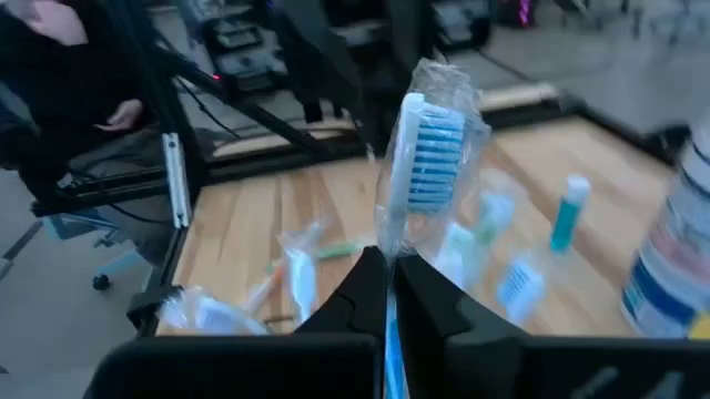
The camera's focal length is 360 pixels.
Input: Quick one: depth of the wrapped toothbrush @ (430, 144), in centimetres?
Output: 9.1 cm from the camera.
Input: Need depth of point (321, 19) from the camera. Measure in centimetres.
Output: Roughly 19.8 cm.
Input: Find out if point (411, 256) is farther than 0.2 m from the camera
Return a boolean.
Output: False
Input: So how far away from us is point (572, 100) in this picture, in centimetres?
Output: It's about 70.9 cm away.
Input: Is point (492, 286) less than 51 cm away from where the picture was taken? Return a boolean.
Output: True
